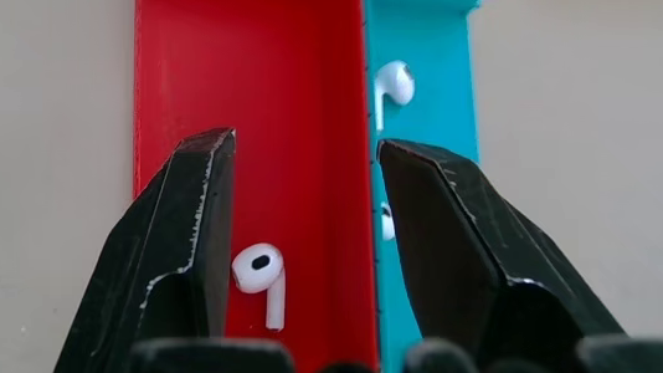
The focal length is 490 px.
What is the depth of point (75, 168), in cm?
15.9
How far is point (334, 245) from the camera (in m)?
0.177
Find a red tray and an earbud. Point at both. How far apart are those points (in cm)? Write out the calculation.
Red tray: pixel (248, 29), depth: about 18.6 cm
Earbud: pixel (257, 267), depth: about 16.6 cm
Difference in the image plane: about 8.4 cm
Depth difference = 18.6 - 16.6 = 2.0 cm
Straight-line distance = sqrt(difference in the image plane^2 + depth difference^2) = sqrt(8.4^2 + 2.0^2) = 8.6 cm
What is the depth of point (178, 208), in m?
0.067
